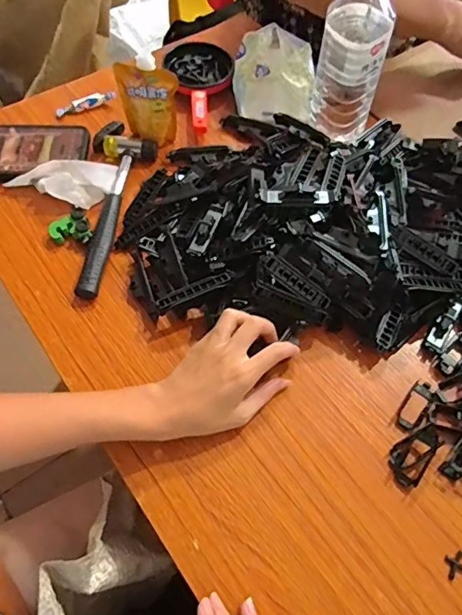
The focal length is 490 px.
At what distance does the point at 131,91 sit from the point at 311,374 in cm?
37.8

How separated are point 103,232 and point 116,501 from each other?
0.273 m

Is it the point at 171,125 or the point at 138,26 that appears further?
the point at 138,26

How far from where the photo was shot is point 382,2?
0.469 meters

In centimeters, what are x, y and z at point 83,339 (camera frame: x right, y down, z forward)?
(-14.3, 3.2, 48.5)

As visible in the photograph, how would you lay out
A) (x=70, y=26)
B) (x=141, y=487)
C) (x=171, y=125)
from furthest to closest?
(x=70, y=26)
(x=171, y=125)
(x=141, y=487)

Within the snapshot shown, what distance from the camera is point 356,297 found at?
1.532 feet

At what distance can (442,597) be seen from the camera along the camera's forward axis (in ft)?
1.238

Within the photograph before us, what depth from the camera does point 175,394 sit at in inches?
16.04

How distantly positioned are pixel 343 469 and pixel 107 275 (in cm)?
30.0

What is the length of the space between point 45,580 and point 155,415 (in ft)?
0.476

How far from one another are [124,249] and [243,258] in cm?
13.4

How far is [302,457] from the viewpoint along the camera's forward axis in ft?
1.414

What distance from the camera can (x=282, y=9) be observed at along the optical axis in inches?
31.02

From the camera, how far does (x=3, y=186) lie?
1.890ft

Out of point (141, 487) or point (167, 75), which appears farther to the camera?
point (167, 75)

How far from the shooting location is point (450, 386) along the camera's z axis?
46.7cm

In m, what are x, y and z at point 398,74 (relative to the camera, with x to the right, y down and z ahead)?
(0.238, -0.330, 0.692)

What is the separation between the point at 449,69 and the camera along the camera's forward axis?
2.357ft

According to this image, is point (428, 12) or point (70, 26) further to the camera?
point (70, 26)

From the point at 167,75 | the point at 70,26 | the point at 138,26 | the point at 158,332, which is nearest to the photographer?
the point at 158,332

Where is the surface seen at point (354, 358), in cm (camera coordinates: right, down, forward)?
(12.1, 5.1, 48.1)

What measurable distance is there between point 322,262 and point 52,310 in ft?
0.895
